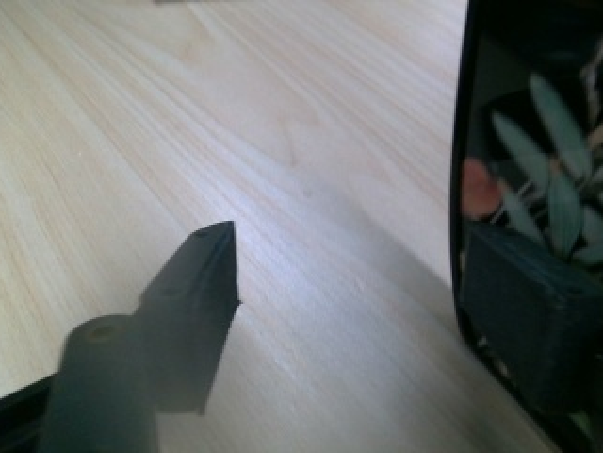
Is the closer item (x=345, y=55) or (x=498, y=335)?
(x=498, y=335)

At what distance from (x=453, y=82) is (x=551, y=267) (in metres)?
0.132

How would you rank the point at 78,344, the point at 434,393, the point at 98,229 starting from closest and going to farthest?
the point at 78,344 < the point at 434,393 < the point at 98,229

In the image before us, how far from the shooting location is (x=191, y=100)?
17.7 cm

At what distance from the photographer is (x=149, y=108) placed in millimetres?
176

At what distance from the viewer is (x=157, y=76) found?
0.608 feet

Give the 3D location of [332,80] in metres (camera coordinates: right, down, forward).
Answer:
(0.014, -0.065, 0.182)

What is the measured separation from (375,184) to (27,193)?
5.12 inches

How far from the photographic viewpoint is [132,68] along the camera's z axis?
0.188 meters

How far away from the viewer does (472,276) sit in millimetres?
90

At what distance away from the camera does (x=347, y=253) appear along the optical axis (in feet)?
0.457

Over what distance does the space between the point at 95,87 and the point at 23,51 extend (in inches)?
1.86

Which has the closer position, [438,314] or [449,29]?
[438,314]

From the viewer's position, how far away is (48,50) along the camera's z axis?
19.6 cm

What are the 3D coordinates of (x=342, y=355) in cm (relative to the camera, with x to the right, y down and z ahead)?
(1.2, 3.9, 12.3)

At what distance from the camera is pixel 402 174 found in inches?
6.11

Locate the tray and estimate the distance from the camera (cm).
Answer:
(575, 161), 8.6 cm

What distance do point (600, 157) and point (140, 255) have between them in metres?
0.133
